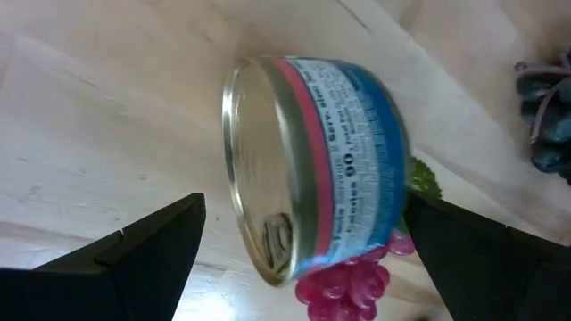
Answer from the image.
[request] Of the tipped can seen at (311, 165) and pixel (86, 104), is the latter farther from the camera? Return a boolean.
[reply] true
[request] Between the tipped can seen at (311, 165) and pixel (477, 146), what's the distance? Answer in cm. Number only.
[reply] 19.7
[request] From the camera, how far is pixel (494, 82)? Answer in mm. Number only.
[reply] 190
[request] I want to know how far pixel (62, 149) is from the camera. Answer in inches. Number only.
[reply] 5.0
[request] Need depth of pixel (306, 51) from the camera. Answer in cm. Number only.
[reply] 14.0
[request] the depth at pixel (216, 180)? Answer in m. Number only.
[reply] 0.159
